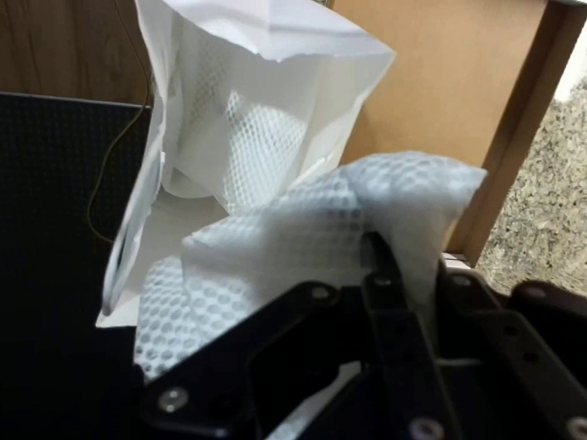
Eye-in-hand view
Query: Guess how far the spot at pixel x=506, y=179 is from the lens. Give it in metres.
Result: 0.642 m
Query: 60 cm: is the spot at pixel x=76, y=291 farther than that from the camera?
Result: yes
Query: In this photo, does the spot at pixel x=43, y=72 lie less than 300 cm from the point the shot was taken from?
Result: yes
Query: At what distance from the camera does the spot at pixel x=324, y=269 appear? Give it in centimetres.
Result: 16.8 cm
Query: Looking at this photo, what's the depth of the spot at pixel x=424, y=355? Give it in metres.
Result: 0.088 m
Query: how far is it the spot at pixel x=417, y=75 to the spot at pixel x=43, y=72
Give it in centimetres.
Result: 119.2 cm
